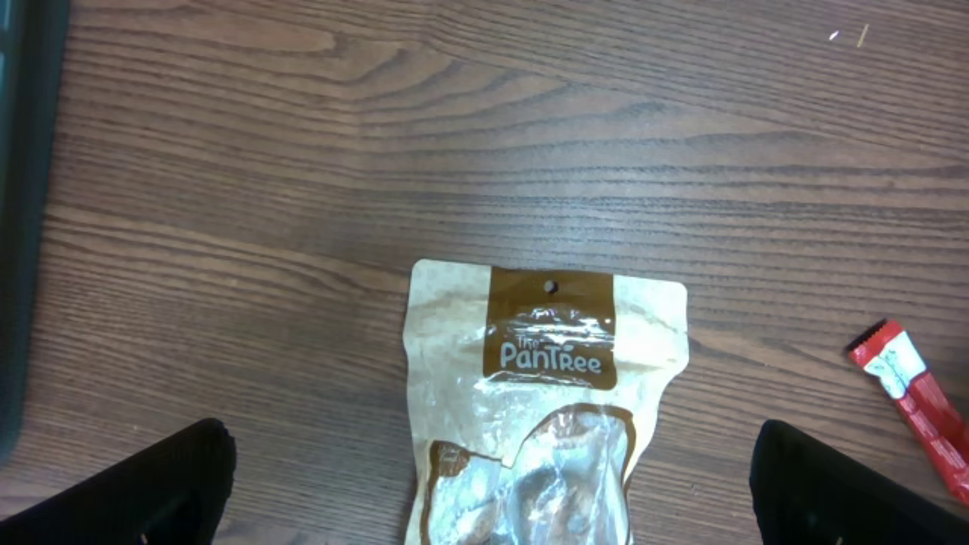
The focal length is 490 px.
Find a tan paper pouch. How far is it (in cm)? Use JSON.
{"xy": [547, 377], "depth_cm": 25.4}
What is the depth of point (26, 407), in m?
0.277
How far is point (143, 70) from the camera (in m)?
0.266
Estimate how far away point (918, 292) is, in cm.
28.3
